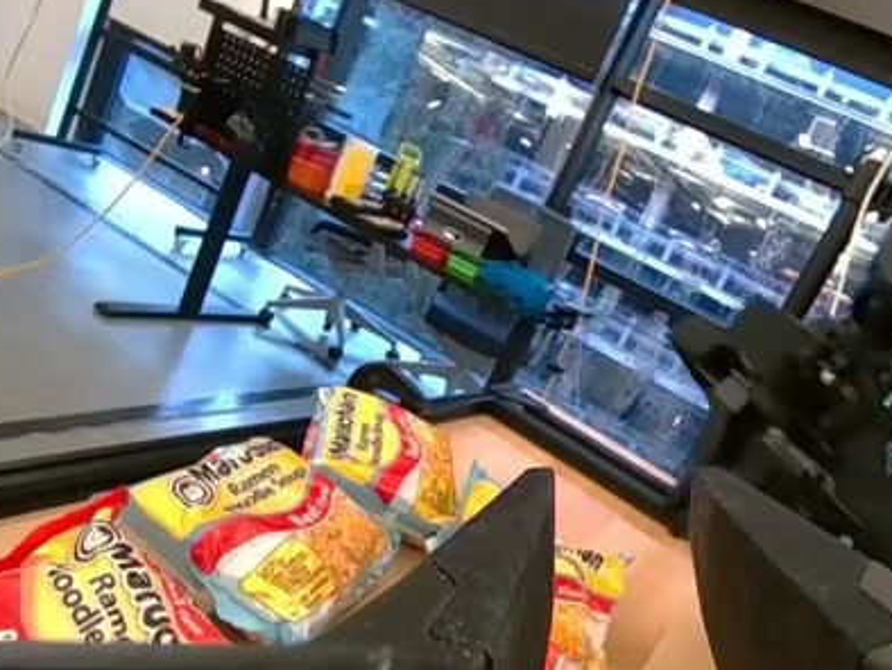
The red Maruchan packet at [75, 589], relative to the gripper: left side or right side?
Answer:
Left, no doubt.
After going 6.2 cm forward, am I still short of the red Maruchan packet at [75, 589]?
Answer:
Yes.
